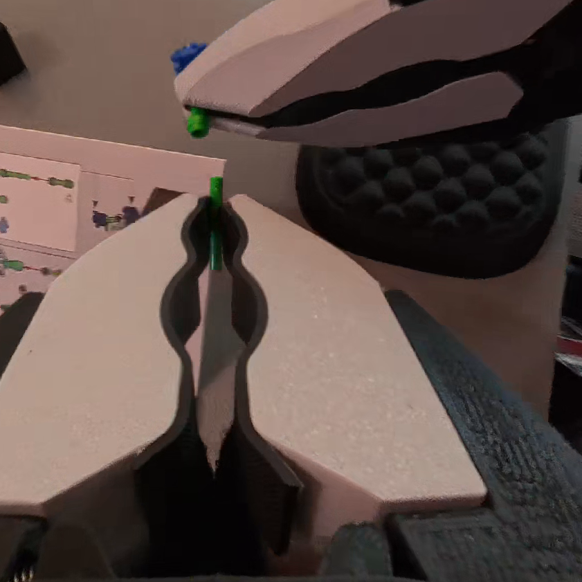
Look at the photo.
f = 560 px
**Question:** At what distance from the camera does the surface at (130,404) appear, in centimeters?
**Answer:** 7.4 cm

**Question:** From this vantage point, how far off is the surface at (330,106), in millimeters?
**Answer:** 142 mm

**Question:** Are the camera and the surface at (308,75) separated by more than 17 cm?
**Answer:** no

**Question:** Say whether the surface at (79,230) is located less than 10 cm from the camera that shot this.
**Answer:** no

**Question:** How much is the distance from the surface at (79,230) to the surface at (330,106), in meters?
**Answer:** 0.126 m

